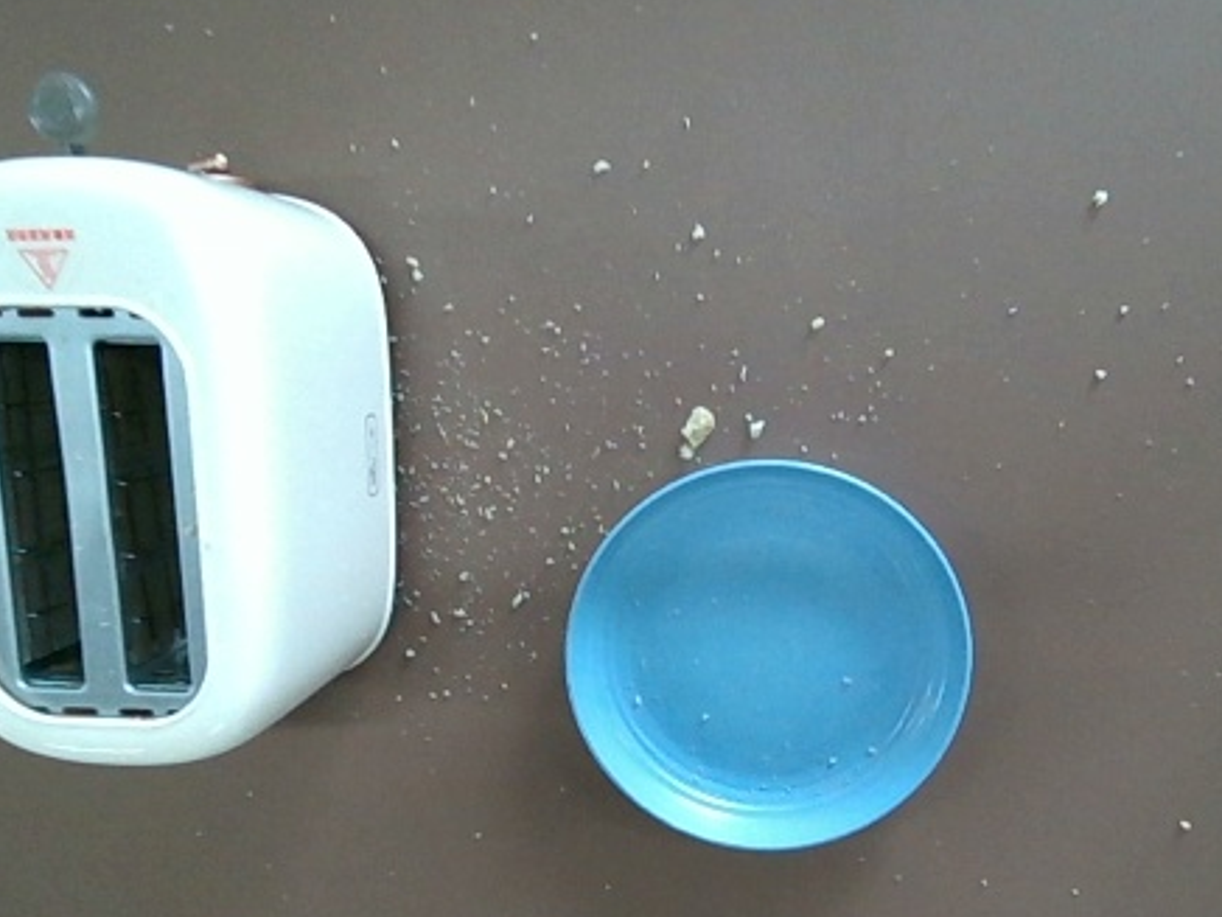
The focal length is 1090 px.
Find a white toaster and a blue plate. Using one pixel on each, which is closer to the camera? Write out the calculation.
White toaster: at (147, 346), depth ≈ 38.8 cm
Blue plate: at (769, 632), depth ≈ 54.4 cm
Comparison: 38.8 < 54.4
Closer: white toaster
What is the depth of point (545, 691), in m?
0.562
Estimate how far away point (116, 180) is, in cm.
36.3
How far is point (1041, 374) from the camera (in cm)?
51.2
